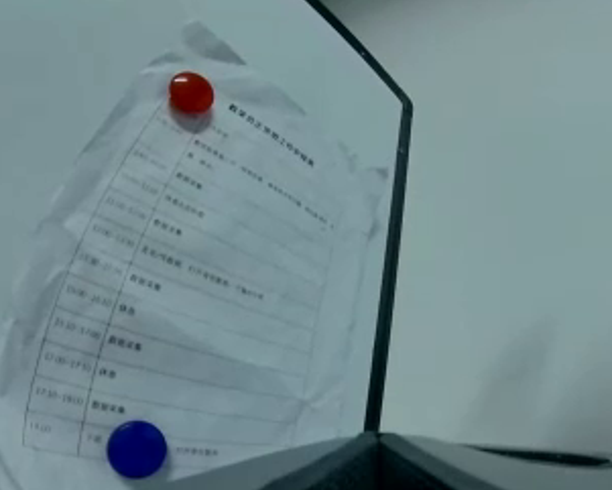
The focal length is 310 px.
(1) From the point at x=448, y=169, how far is the paper at x=198, y=289?
Solution: ~51.2 centimetres
(2) Can you see whether the paper at x=198, y=289 or the point at x=403, y=391 is farther from the camera?
Solution: the point at x=403, y=391
(3) Am I right that the point at x=448, y=169 is closer to the camera than the point at x=462, y=7, or not? (yes/no)
Solution: yes
(4) How far is the point at x=125, y=289 from where the picture was taken?
Solution: ~14.9 centimetres
(5) Under 40 centimetres from the camera, the point at x=247, y=356? (yes/no)
Solution: yes
(6) what is distance of the point at x=145, y=74 to the camera
Solution: ~17.7 centimetres
(7) Tell me the distance from the viewpoint to the point at x=228, y=330.
Solution: ~17.7 centimetres
